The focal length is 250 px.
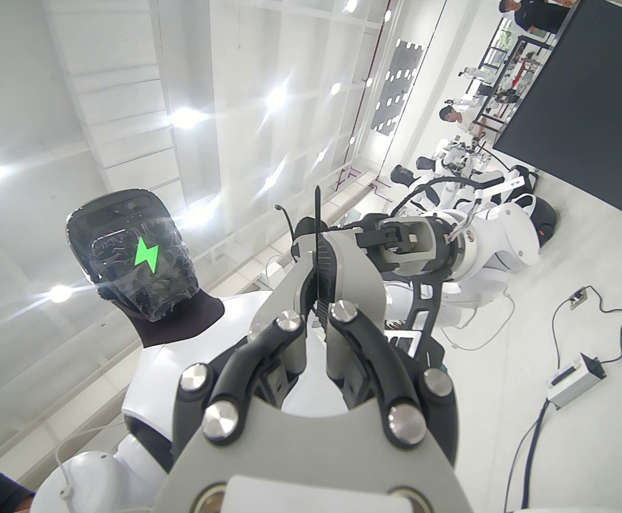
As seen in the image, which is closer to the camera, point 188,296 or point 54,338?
point 188,296

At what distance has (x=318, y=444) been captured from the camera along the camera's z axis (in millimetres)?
58

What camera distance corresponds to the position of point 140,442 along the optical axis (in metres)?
0.324

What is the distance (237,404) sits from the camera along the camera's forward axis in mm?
65

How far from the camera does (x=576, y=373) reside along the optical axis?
107.0 centimetres

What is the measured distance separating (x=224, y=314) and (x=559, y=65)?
1701 millimetres

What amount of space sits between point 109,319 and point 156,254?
143.33 inches

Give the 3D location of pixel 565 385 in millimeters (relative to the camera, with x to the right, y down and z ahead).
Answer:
(1186, 602, 1097)

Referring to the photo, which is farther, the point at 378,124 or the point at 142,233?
the point at 378,124

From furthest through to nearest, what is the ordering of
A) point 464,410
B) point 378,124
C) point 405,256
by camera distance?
point 378,124, point 464,410, point 405,256

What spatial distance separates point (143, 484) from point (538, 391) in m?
1.853

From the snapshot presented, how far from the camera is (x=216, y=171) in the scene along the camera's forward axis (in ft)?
11.445

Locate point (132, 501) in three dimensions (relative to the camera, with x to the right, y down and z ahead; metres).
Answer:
(-0.223, 0.308, 0.290)

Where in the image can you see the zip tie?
(316, 204)

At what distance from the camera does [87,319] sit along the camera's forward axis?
2.889m

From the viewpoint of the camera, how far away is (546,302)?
174.9 centimetres

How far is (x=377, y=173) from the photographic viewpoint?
6.470 m

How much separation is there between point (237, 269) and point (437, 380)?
4.501 m
